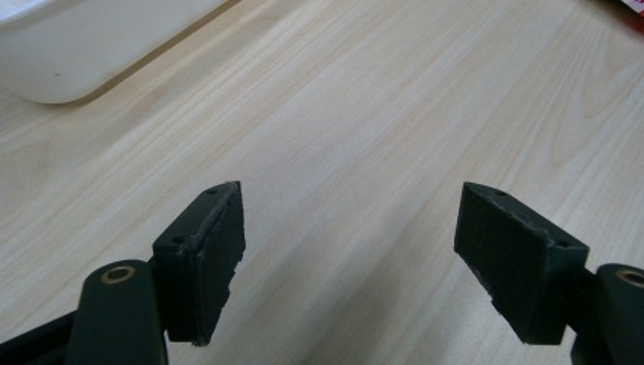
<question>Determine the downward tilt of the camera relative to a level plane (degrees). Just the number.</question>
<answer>64</answer>
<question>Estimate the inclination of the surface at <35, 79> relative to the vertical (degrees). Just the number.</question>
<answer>8</answer>
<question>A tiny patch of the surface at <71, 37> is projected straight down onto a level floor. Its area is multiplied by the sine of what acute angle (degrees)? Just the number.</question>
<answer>10</answer>
